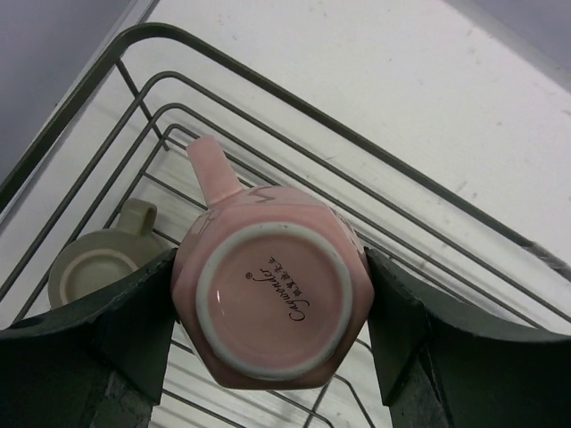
Width-wise, the pale pink cup seen at (272, 289) comes in at 6.6 centimetres.
The pale pink cup seen at (272, 289) is at a depth of 11.3 centimetres.
